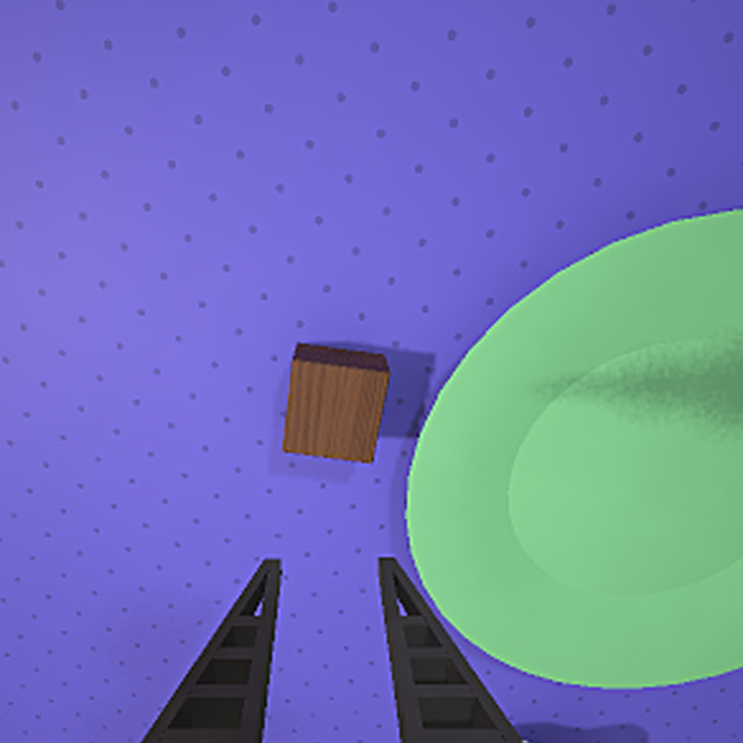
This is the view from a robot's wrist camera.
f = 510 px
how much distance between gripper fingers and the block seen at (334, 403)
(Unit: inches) 4.0 in.
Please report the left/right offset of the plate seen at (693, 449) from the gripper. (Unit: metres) 0.171 m right.
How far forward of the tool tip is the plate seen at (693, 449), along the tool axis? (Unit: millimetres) 123 mm.
